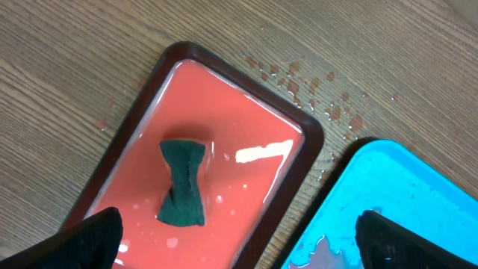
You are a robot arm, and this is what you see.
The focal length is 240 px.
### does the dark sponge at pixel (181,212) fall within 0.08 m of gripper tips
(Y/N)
N

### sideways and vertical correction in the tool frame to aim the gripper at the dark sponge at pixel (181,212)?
left: 0.059 m; down: 0.108 m

